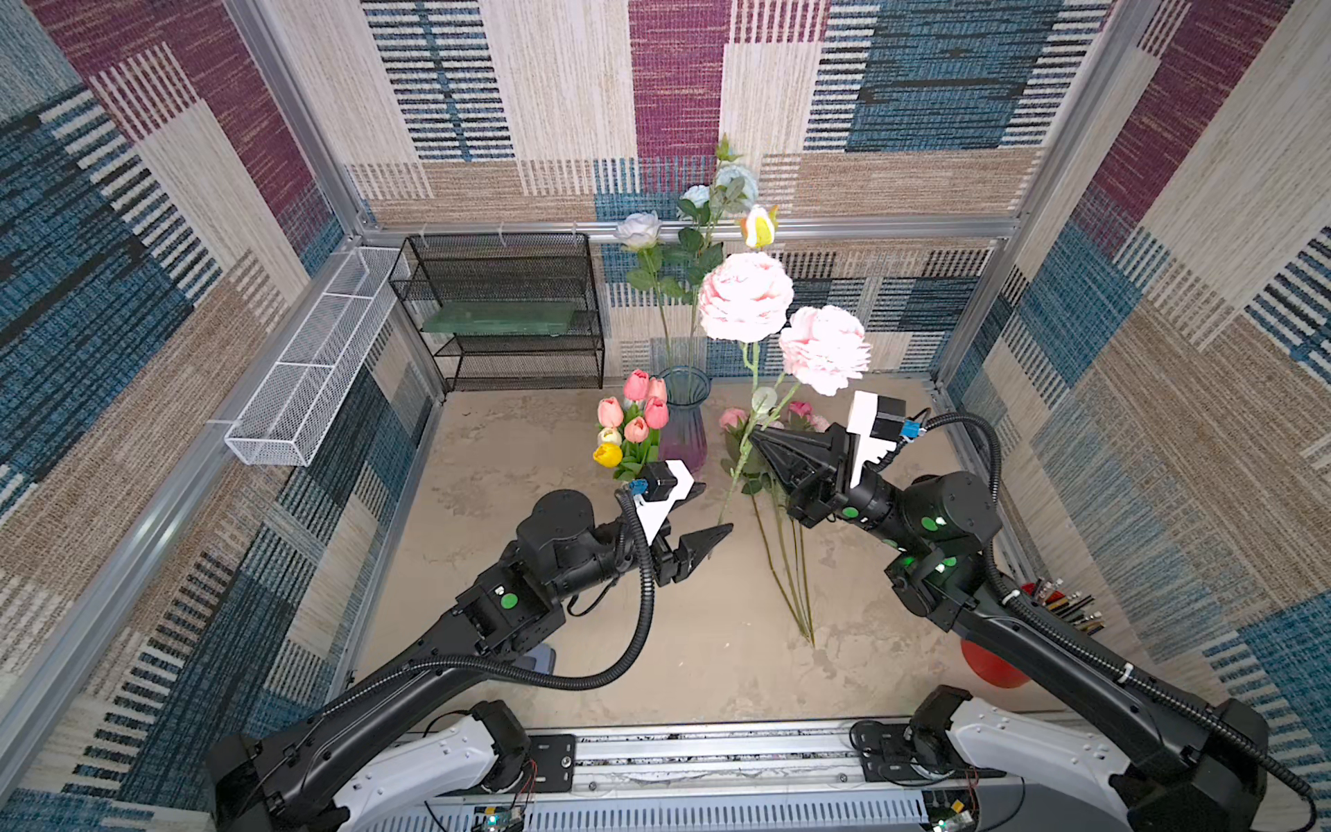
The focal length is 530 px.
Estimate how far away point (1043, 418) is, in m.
0.94
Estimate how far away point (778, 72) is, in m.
0.77
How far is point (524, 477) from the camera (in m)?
1.07
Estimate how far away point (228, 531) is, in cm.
67.5
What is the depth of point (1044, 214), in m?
0.93
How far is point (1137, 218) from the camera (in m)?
0.74
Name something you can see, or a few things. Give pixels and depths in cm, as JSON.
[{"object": "black wire mesh shelf", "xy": [492, 309], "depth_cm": 107.7}, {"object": "white wire mesh tray", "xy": [297, 405], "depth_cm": 73.1}, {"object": "green tray on shelf", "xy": [474, 317], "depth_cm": 99.4}]
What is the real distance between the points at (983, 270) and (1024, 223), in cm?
12.4
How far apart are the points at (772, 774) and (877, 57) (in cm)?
103.9
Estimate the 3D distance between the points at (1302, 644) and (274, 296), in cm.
133.7
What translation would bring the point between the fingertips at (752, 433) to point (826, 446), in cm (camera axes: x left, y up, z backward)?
-7.2, -1.3, 1.4
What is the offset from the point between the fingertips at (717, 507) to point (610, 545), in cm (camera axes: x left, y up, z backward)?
11.8, -2.9, 7.2
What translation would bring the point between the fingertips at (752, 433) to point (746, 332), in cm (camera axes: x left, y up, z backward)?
2.3, 8.2, 11.9
